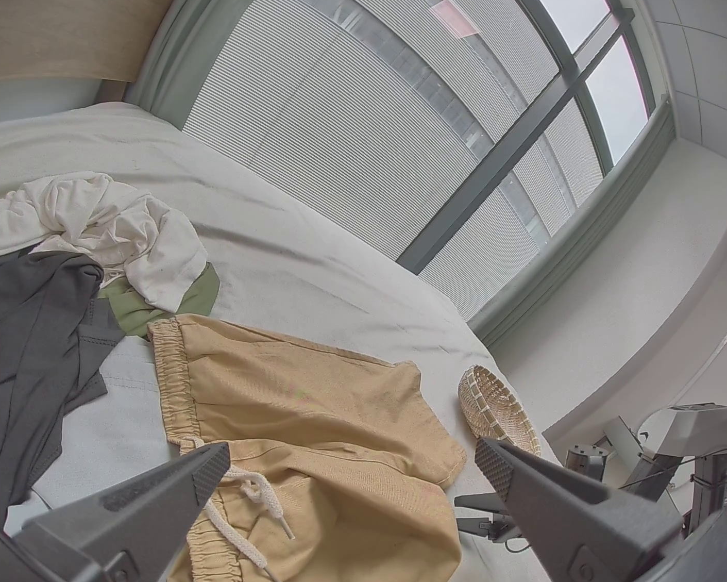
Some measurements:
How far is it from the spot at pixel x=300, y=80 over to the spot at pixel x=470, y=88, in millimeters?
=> approx 846 millimeters
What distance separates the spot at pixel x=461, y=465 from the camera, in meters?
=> Approximately 0.403 meters.
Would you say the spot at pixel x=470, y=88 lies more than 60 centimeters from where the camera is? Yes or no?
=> Yes
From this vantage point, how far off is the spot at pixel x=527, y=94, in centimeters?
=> Around 122.0 centimeters.
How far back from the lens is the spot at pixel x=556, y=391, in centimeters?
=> About 158.5 centimeters.
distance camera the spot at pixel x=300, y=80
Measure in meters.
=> 0.943 meters, roughly.
